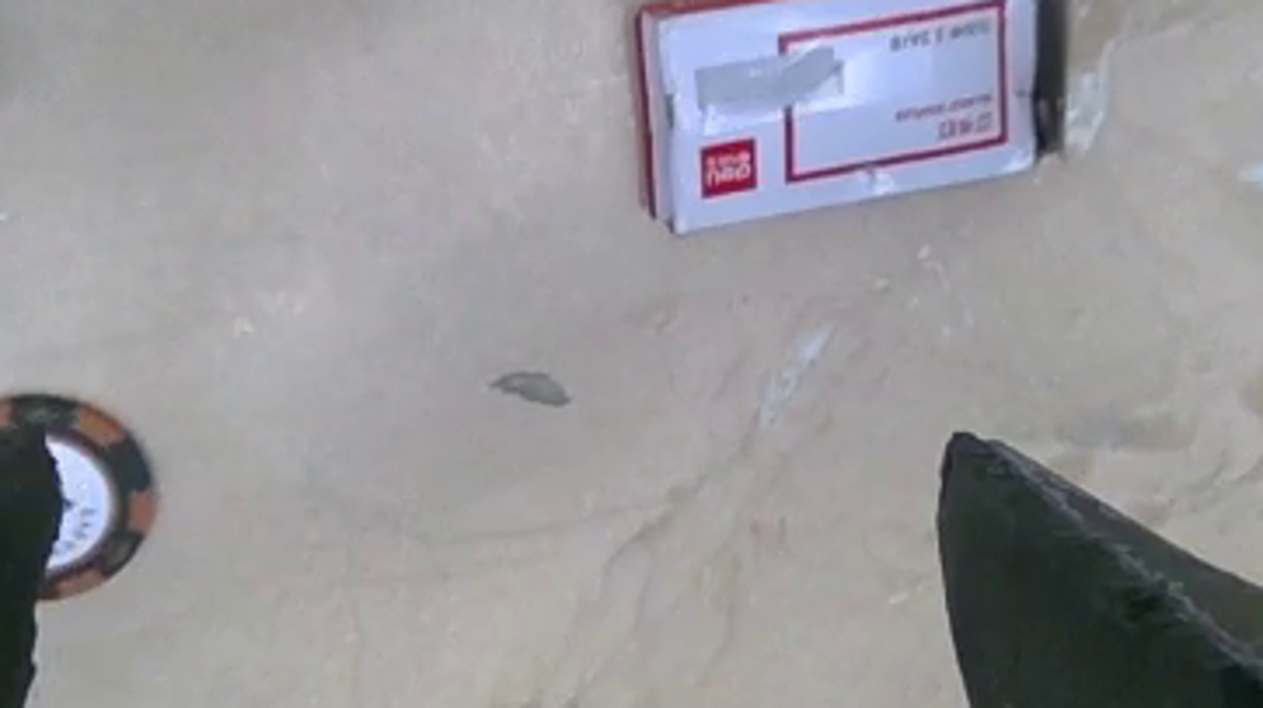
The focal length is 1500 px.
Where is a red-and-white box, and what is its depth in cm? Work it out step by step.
Position in the image: (846, 85)
Opposite edges: (645, 120), (1061, 51)
Span in the image = √((1061 − 645)² + (120 − 51)²) = 422 px
Actual span ≈ 7.7 cm
Distance from the camera = focal length × actual span / span in the image = 1500 × 7.7 / 422 = 27.4 cm
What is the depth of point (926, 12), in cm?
25.7
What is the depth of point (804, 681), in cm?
31.5
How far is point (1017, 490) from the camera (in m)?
0.124
